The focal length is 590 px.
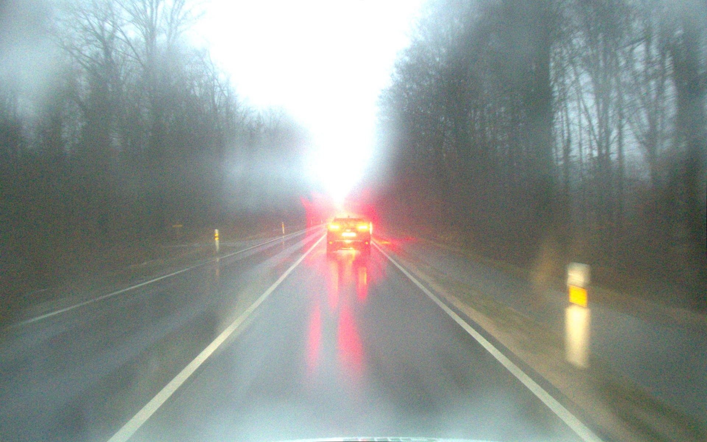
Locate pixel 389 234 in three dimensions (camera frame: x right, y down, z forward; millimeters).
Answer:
(1134, 618, 22475)

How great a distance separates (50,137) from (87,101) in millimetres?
3743

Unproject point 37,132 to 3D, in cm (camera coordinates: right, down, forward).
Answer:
(-1445, -365, 2666)

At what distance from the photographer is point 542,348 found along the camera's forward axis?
7134 mm

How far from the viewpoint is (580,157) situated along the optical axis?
2481 centimetres

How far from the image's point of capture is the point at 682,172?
15570mm

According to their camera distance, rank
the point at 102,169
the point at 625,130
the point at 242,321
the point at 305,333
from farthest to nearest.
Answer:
the point at 102,169 → the point at 625,130 → the point at 242,321 → the point at 305,333

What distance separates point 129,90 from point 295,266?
18.8 metres

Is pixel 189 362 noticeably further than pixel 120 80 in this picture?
No

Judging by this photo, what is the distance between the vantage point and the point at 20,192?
21.7 metres

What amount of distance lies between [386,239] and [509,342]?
48.8 ft

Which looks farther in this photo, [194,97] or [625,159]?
[194,97]

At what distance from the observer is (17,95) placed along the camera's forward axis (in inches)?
865

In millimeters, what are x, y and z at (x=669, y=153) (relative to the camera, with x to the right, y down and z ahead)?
(8623, -1700, 16519)

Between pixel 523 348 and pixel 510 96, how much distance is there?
16994mm

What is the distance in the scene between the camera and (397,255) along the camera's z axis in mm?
24868

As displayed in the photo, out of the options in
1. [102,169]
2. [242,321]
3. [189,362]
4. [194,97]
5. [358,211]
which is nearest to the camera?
[189,362]

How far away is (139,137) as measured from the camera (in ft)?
123

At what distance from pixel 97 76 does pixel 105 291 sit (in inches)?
846

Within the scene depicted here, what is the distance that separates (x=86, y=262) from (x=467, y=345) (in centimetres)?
2049

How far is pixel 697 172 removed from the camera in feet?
50.6

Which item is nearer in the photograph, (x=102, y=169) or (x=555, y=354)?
(x=555, y=354)

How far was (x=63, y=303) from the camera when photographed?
38.2ft
